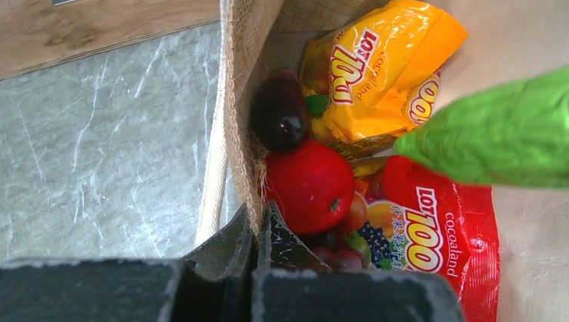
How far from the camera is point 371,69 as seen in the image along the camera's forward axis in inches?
9.98

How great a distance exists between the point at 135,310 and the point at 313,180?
218 mm

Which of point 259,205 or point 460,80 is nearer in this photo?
point 259,205

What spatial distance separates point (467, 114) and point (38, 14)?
0.434 metres

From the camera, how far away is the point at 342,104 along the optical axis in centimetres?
24.2

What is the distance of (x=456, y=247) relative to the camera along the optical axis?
0.221m

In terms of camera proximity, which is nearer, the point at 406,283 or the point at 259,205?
the point at 406,283

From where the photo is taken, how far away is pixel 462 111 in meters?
0.153

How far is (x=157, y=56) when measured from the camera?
1.220ft

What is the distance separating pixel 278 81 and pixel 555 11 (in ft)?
0.597

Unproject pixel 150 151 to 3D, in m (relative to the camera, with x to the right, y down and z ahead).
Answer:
(-0.148, -0.011, 0.357)

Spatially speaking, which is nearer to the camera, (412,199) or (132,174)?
(412,199)

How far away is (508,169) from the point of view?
5.29 inches

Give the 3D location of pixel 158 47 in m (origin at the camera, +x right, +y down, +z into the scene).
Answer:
(-0.144, -0.130, 0.373)

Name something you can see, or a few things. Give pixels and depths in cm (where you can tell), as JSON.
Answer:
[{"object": "red snack packet", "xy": [442, 241], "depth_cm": 22.6}, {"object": "orange snack packet", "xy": [377, 66], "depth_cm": 25.3}, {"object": "red apple", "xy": [308, 184], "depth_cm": 24.5}, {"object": "cream rope handle", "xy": [211, 172]}, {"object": "dark purple vegetable", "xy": [278, 115], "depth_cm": 23.0}]

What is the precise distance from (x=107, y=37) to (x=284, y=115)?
0.852 ft

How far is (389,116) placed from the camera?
0.249m

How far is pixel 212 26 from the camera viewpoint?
382 mm
